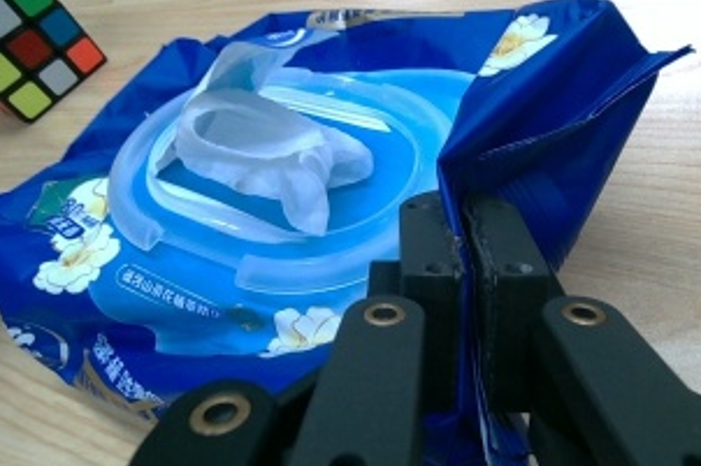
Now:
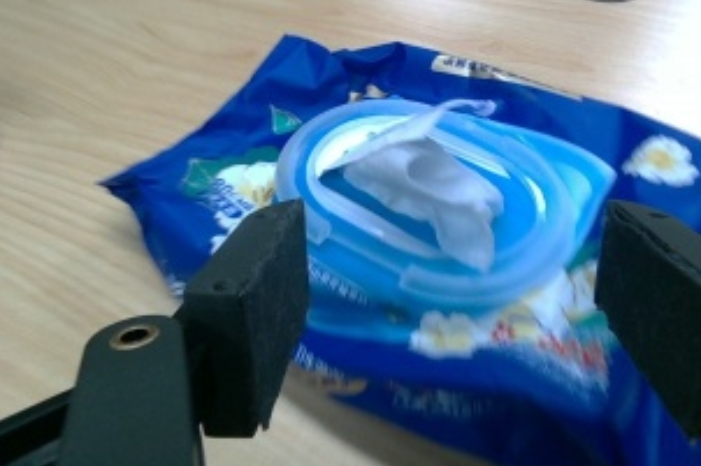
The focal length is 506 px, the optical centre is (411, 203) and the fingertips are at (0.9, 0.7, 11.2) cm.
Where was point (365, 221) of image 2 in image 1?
[207, 213]
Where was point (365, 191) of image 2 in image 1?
[210, 178]
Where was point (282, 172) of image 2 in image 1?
[114, 175]
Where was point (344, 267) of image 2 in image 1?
[181, 274]
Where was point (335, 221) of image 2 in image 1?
[172, 220]
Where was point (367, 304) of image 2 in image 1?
[216, 314]
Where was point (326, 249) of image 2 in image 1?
[160, 255]
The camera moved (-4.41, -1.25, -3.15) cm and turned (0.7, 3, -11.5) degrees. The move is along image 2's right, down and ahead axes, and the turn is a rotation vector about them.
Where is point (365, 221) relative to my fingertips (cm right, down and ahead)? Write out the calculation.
Same point in image 1: (207, 213)
Lens distortion: small
Without the rotation = (207, 213) rotated by (-0.7, -3, 11.5) degrees = (177, 175)
Disparity in x = 177 - 365 = -188 px
Pixels from centre = 177 - 411 = -234 px
Depth = (focal length * move right - pixels from centre * move ahead) / disparity = (506 * (-4.41) - (-234) * (-3.15)) / (-188) = (-2231.46 - 737.1) / (-188) = -2968.56 / (-188) = 15.8 cm
Right of the camera = (x - centre x) * depth / focal length = (365 - 411) * 15.8 / 506 = -1.4 cm
Down from the camera = (y - centre y) * depth / focal length = (221 - 203) * 15.8 / 506 = 0.6 cm
Offset = (right, down, depth) - fingertips = (-1.4, 0.6, 15.8) - (0.9, 0.7, 11.2) = (-2.3, -0.1, 4.6) cm
Between the fingers? no
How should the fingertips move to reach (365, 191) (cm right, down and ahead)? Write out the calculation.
Same point in image 1: (210, 178)
Lens distortion: small
Without the rotation = (210, 178) rotated by (-0.7, -3, 11.5) degrees = (188, 141)
Disparity in x = 188 - 365 = -177 px
Pixels from centre = 188 - 411 = -223 px
Depth = (focal length * move right - pixels from centre * move ahead) / disparity = (506 * (-4.41) - (-223) * (-3.15)) / (-177) = (-2231.46 - 702.45) / (-177) = -2933.91 / (-177) = 16.6 cm
Right of the camera = (x - centre x) * depth / focal length = (365 - 411) * 16.6 / 506 = -1.5 cm
Down from the camera = (y - centre y) * depth / focal length = (191 - 203) * 16.6 / 506 = -0.4 cm
Offset = (right, down, depth) - fingertips = (-1.5, -0.4, 16.6) - (0.9, 0.7, 11.2) = (-2.4, -1.1, 5.4) cm
Between the fingers? no
